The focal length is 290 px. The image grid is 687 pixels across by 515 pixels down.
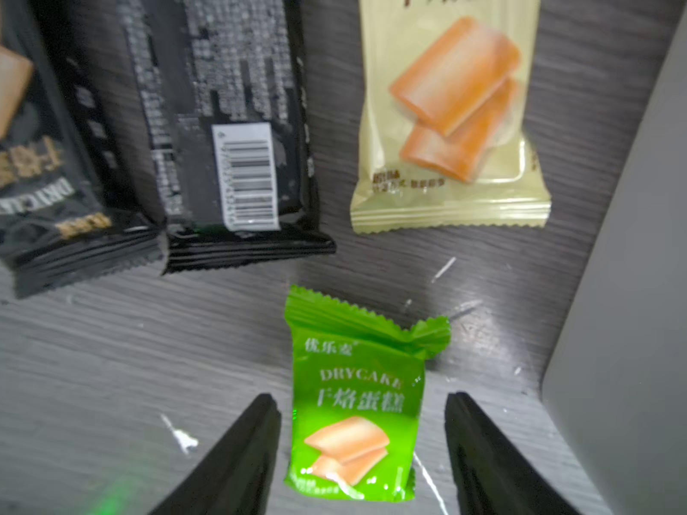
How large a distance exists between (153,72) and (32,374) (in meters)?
0.126

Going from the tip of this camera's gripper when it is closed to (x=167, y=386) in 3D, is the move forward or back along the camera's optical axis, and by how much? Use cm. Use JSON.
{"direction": "forward", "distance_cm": 2.1}

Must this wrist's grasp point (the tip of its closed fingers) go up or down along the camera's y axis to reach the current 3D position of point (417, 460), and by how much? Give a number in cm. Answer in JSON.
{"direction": "down", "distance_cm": 3.0}

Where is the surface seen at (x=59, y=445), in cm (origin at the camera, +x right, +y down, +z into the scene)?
(-12.4, 7.7, 13.1)

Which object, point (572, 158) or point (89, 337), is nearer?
point (572, 158)

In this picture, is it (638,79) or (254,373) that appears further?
(254,373)

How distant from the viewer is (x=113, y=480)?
136 mm

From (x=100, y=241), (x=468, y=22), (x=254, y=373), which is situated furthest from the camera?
(x=254, y=373)

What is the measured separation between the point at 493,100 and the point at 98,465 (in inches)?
7.90

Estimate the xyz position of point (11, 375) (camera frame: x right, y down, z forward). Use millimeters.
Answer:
(-133, 44, 121)

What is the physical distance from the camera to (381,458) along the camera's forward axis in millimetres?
90

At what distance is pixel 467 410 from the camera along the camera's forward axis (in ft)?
0.278

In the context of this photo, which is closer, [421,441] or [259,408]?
[259,408]

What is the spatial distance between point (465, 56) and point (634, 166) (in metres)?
0.061

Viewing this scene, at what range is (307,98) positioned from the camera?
8.3 centimetres

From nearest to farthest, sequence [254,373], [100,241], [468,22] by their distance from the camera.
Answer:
[468,22] → [100,241] → [254,373]

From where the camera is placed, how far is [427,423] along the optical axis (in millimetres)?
114

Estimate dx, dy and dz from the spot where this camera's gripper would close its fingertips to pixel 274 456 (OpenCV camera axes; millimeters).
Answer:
(-26, 14, 2)

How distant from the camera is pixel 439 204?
80mm

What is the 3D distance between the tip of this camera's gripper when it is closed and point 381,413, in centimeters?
1.3

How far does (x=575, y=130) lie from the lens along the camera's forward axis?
79 millimetres

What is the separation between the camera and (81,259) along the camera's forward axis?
9.0 centimetres

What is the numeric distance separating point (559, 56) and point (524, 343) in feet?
0.274

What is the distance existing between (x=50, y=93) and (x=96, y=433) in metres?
0.126

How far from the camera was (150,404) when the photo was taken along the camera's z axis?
121mm

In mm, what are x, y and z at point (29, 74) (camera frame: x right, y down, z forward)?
(-79, -43, 74)

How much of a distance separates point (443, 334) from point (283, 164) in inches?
2.69
